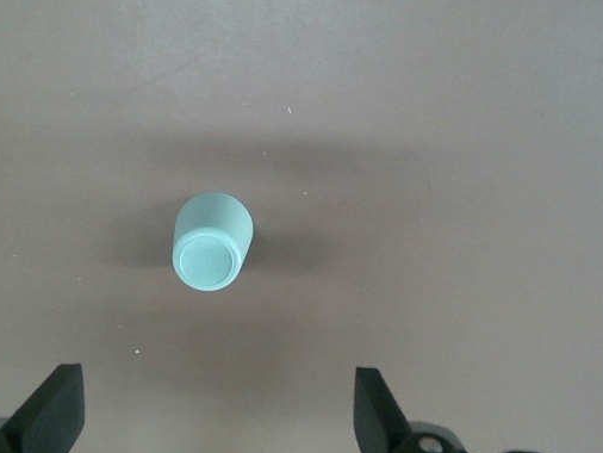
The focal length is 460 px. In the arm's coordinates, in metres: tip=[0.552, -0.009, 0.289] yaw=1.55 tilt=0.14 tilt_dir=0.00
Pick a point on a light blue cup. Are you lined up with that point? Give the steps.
Light blue cup: pixel (212, 227)
Where the gripper would land: (238, 194)
Gap right in the picture ≈ -0.020 m
Gap up in the picture ≈ -0.009 m
Picture right, in the arm's axes = (cos(yaw), sin(yaw)) = (cos(1.55), sin(1.55)) = (0.021, 1.000)
Picture up, in the arm's axes = (-sin(yaw), cos(yaw)) = (-1.000, 0.021)
Move = gap right × picture right + gap up × picture up = -0.020 × (0.021, 1.000) + (-0.009) × (-1.000, 0.021) = (0.009, -0.020) m
Target = tip + move = (0.552, -0.009) + (0.009, -0.020) = (0.561, -0.029) m
Length of the move = √(0.009² + (-0.020)²) = 0.022 m
Lined up (within 0.02 m)? 0.022 ≥ 0.02, so no
